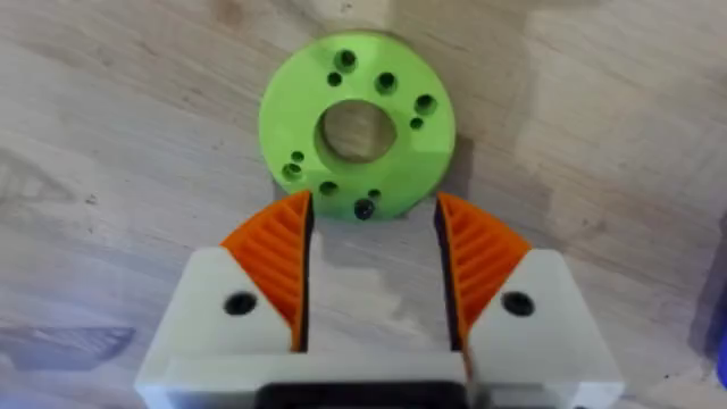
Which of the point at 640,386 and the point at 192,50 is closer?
the point at 192,50

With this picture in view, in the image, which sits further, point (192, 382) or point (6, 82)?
point (6, 82)

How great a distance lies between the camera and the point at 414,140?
18.7 cm

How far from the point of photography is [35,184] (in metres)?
0.220

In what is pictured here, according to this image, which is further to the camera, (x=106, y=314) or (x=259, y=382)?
(x=106, y=314)

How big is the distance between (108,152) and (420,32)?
163 mm

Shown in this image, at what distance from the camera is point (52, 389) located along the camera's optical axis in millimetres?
301

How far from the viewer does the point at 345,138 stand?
20.1 cm

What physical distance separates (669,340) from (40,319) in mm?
397

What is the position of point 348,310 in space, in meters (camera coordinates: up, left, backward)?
(-0.071, 0.013, -0.261)

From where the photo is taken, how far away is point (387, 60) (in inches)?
6.76

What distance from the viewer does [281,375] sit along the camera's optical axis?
0.096 metres

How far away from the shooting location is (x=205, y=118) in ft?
0.657

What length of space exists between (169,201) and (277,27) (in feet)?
0.356

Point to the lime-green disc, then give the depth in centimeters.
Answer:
(357, 123), 19.8 centimeters

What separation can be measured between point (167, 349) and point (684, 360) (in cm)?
30.9

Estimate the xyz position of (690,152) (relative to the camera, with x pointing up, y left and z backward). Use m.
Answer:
(0.022, -0.156, -0.204)

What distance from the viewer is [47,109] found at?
0.657ft
